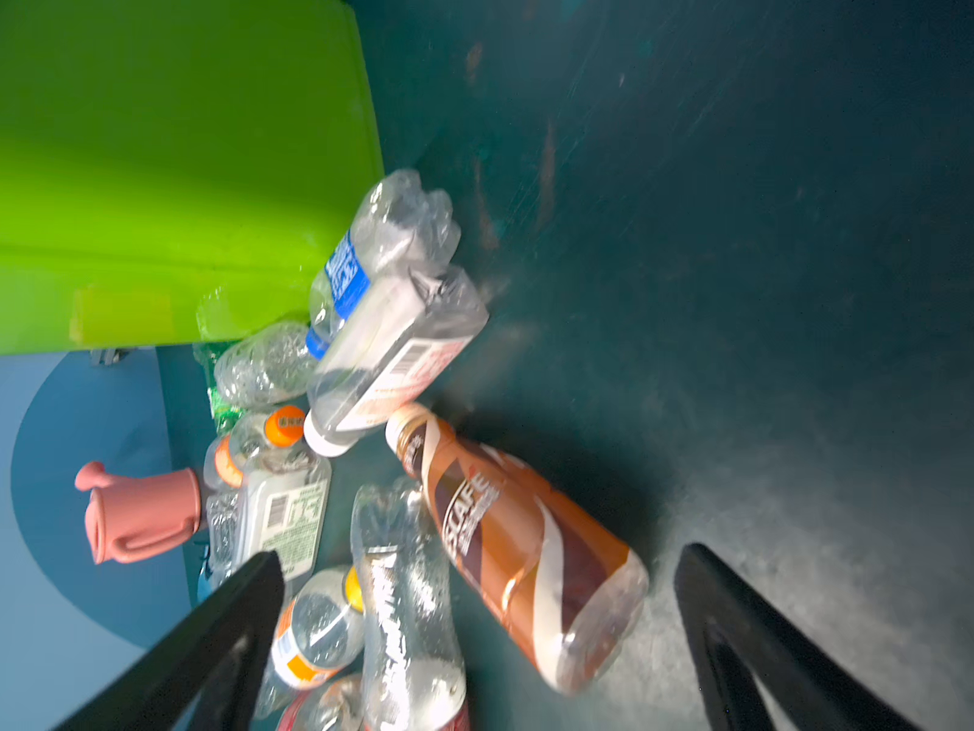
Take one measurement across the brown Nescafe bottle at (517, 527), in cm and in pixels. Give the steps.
Actual span ≈ 5.6 cm
Opposite edges: (461, 572), (560, 493)
Span in the image = √((560 - 461)² + (572 - 493)²) = 127 px
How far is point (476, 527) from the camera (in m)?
0.182
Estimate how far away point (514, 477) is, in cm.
19.5
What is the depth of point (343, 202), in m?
0.281
